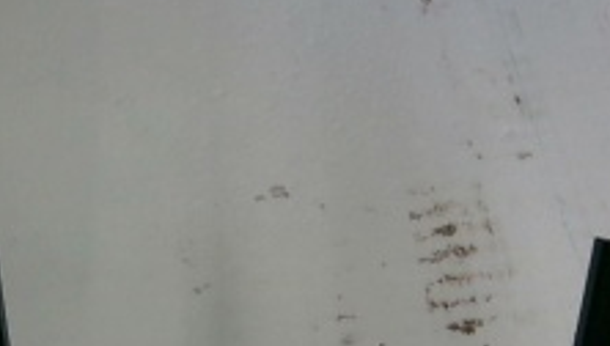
Is the spot at (61, 240) less than 400 millimetres away from where the picture was taken? True or false?
true
What's the distance from my viewpoint to the spot at (432, 133), in mm? Roughly is fine.
313
Depth reading at the spot at (185, 127), in mm? Roughly is fine.
290
For this image, determine the depth of the spot at (168, 81). In mm, please. Roughly is fine.
299
